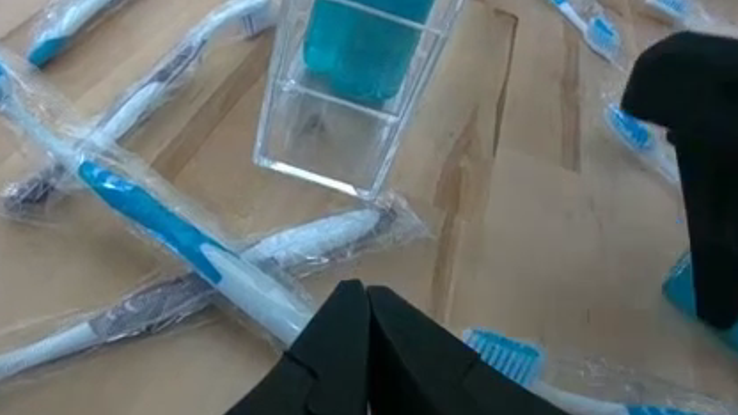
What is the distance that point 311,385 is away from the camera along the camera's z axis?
0.219ft

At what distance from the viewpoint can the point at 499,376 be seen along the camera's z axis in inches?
2.83

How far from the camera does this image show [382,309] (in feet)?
0.309

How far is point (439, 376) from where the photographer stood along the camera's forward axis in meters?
0.071

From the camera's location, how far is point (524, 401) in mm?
66

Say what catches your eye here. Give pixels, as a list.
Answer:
- toothbrushing station [359, 78]

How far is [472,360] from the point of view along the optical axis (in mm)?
76

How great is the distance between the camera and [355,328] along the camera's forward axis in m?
0.086
